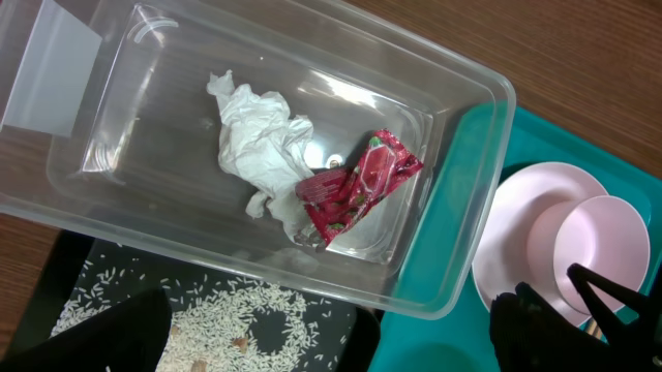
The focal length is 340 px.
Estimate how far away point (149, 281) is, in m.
0.298
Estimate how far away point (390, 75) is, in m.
0.315
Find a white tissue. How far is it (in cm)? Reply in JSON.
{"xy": [263, 141], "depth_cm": 26.2}
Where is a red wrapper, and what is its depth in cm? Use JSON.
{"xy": [343, 191], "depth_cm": 29.4}
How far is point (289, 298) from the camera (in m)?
0.322
